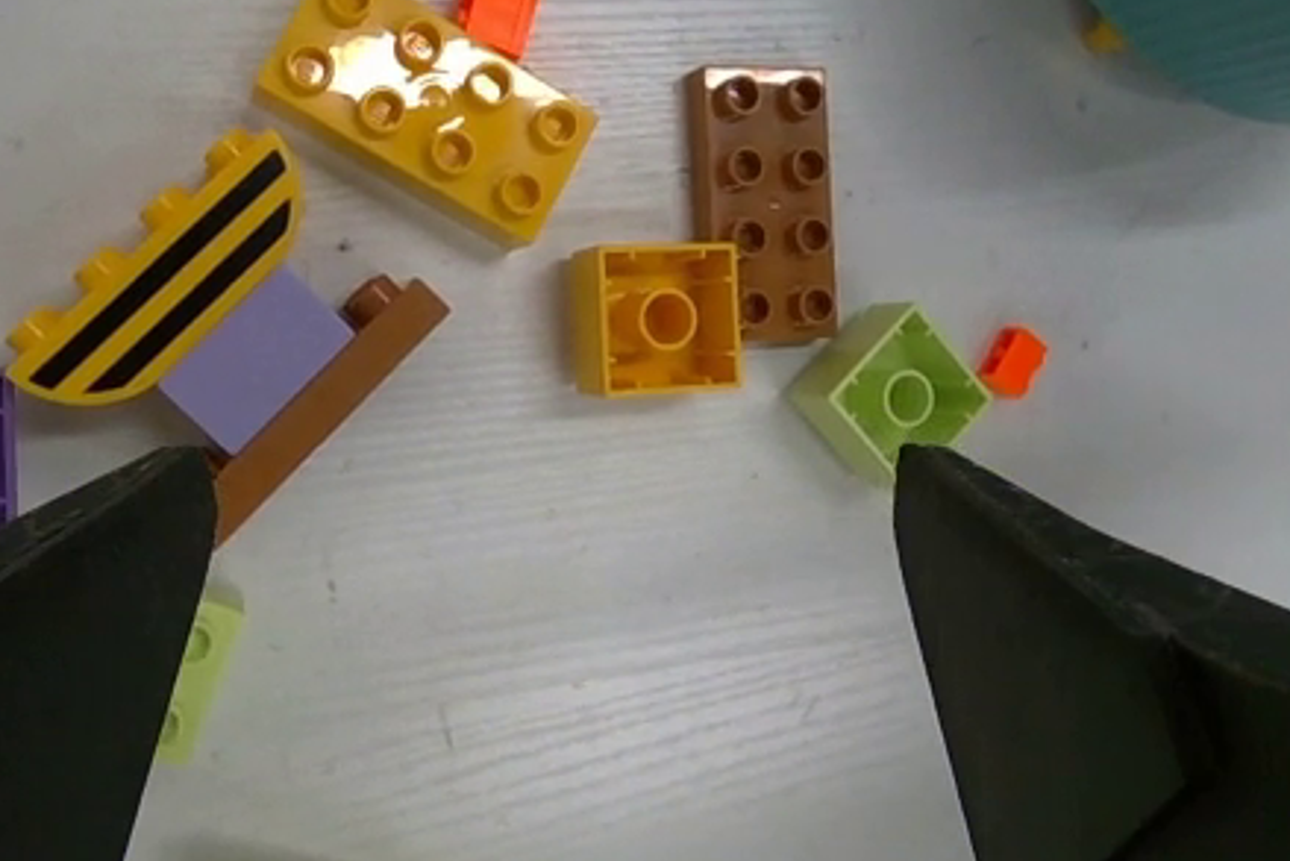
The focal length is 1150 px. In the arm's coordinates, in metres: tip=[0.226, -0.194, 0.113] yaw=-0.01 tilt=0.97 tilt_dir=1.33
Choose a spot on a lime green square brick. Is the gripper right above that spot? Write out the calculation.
Lime green square brick: pixel (885, 386)
Where the gripper would land: (412, 443)
Offset right in the picture ≈ 0.104 m
Offset up in the picture ≈ 0.011 m
Picture right, in the arm's axes = (cos(yaw), sin(yaw)) = (cos(-0.01), sin(-0.01)) = (1.000, -0.010)
Picture up, in the arm's axes = (-sin(yaw), cos(yaw)) = (0.010, 1.000)
Move = offset right · picture right + offset up · picture up = 0.104 · (1.000, -0.010) + 0.011 · (0.010, 1.000) = (0.104, 0.010) m
Target = tip + move = (0.226, -0.194) + (0.104, 0.010) = (0.330, -0.184) m
Length of the move = √(0.104² + 0.010²) = 0.104 m
Lined up (within 0.02 m)? 0.104 ≥ 0.02, so no
